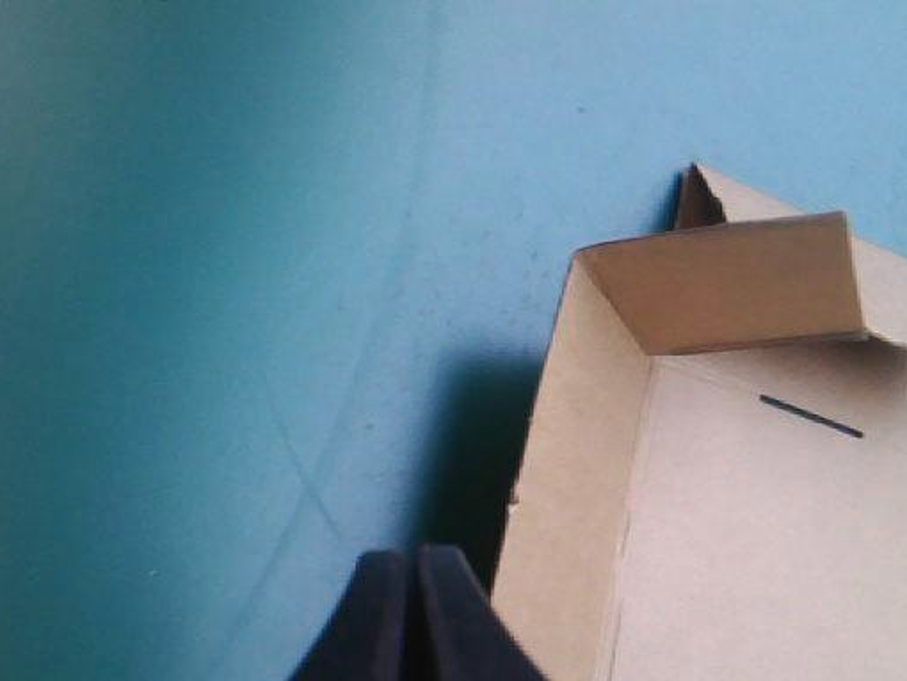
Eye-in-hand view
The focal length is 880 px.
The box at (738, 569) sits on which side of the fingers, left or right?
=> right
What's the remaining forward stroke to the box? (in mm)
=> 236
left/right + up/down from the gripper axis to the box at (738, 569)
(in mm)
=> 150 to the right, 145 down
